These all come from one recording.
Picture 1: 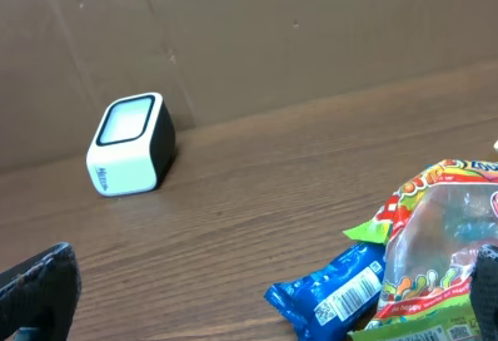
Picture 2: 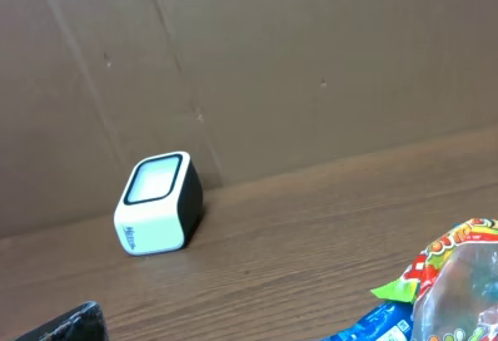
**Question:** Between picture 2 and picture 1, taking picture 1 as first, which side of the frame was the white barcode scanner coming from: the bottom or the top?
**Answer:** the top

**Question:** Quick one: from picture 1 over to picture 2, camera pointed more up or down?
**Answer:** up

